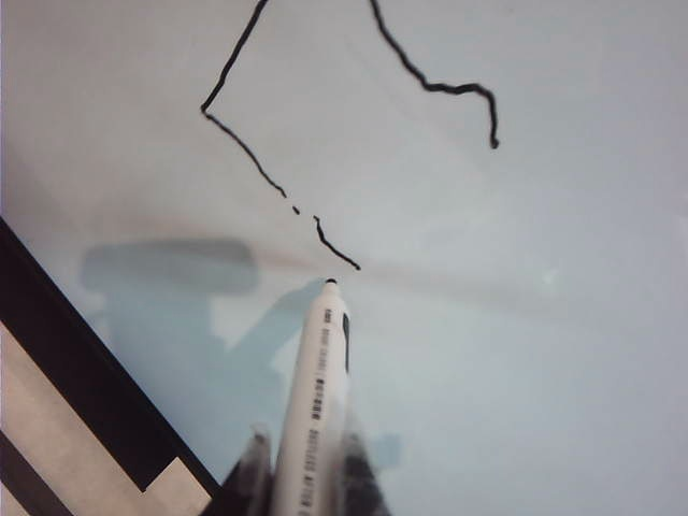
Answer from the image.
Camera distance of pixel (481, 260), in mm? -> 159 mm
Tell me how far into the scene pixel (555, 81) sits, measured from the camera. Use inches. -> 5 in
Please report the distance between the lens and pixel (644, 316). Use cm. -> 14 cm
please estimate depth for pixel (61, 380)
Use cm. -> 29 cm
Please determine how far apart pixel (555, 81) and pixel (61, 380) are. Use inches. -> 12 in
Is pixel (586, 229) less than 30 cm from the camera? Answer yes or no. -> yes
